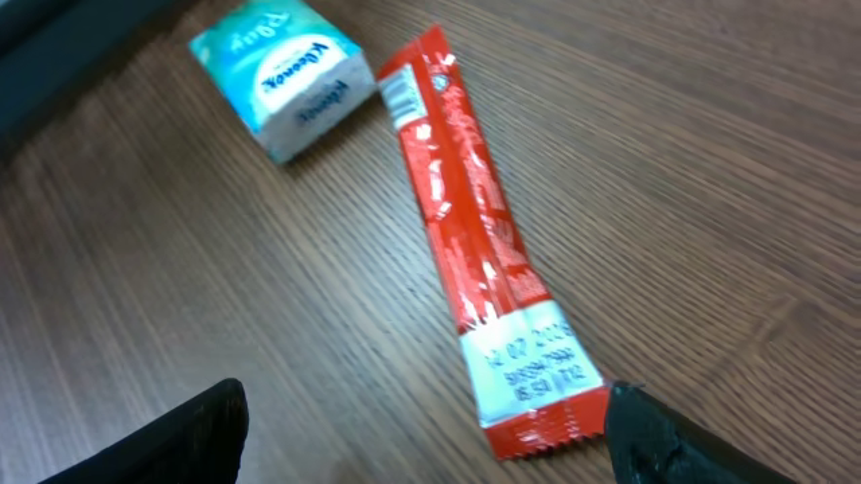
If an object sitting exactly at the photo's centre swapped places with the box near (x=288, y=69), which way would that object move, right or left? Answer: Left
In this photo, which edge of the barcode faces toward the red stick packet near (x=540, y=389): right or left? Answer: Right
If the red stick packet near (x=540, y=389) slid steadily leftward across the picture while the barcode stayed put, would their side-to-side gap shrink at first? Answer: Yes
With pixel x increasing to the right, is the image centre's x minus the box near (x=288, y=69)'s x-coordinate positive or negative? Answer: Positive
